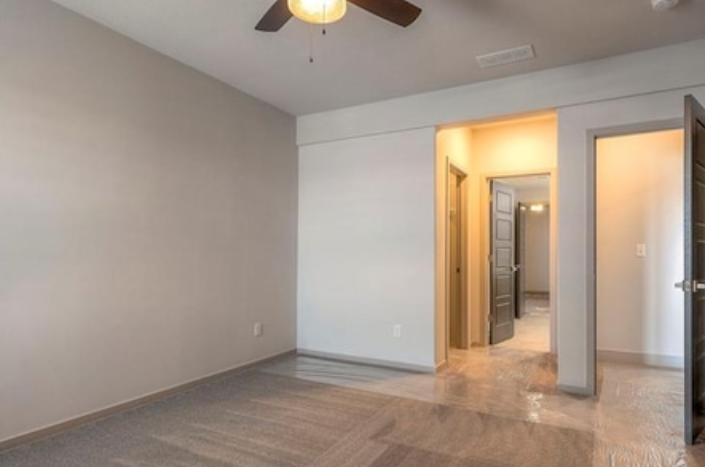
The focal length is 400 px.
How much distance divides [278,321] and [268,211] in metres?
1.25

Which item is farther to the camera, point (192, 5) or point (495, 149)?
point (495, 149)

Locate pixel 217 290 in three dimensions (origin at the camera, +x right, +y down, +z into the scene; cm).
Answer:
(-126, 55, 386)

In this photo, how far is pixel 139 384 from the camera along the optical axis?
320cm

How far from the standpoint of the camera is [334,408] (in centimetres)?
308

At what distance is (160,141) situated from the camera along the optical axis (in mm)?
3421

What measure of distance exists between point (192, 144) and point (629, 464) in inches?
156

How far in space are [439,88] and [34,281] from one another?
3633 mm

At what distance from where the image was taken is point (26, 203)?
2617mm

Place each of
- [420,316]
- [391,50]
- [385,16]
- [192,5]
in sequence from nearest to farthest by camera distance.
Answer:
1. [385,16]
2. [192,5]
3. [391,50]
4. [420,316]

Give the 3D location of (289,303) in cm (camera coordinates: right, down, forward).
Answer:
(-72, 84, 476)

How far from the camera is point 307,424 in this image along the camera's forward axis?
2.79m

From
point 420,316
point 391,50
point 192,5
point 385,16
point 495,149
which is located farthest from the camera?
point 495,149

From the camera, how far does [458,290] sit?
4.98 m

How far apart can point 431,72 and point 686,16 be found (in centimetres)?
182

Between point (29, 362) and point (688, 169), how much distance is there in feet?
14.1

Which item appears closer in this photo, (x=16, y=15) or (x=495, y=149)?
(x=16, y=15)

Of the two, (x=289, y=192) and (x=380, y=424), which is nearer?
(x=380, y=424)

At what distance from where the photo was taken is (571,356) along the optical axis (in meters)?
3.31

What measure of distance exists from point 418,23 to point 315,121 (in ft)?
7.11

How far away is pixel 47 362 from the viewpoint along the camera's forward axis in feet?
8.77

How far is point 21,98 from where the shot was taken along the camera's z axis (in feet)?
8.62

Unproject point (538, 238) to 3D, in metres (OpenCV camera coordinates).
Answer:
(5.07, 0.15, 10.66)
